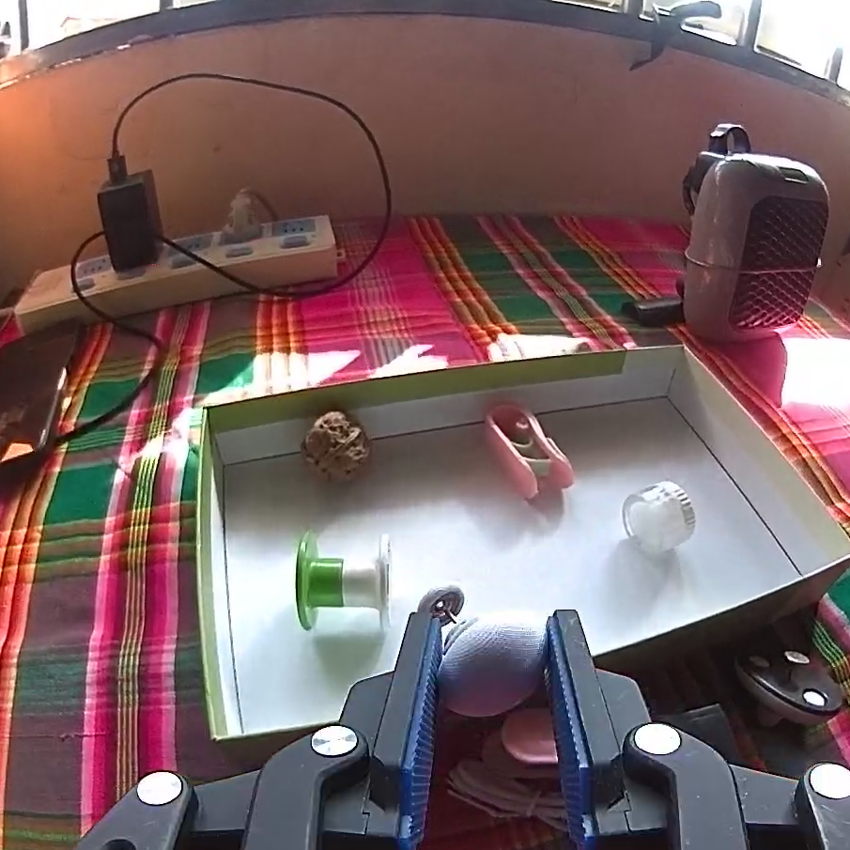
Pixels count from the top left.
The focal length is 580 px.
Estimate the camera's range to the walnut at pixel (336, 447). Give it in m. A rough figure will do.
0.23 meters
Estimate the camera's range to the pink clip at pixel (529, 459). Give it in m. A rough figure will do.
0.25 meters
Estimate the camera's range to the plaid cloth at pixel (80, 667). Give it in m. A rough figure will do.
0.17 meters
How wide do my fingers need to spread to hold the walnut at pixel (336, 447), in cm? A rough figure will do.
3 centimeters
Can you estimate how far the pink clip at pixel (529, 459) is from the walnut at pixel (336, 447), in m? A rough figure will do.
0.08 meters
